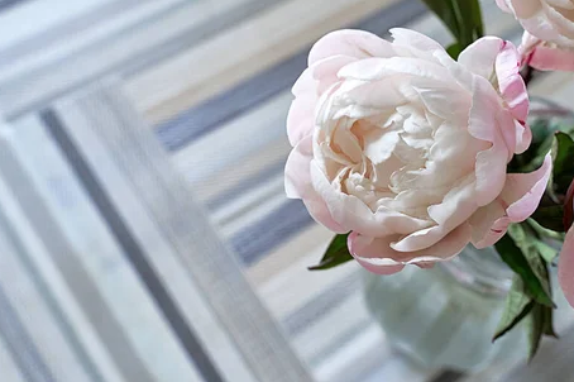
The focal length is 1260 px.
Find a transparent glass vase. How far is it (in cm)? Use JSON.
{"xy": [448, 311], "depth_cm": 83.2}
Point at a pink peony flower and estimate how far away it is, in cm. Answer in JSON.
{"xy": [411, 146], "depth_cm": 55.8}
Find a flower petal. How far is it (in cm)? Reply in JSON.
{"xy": [397, 259], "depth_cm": 55.7}
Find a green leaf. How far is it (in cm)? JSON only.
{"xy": [464, 5], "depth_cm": 70.8}
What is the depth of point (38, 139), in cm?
96.9
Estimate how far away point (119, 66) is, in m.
1.020
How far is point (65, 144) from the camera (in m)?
0.968
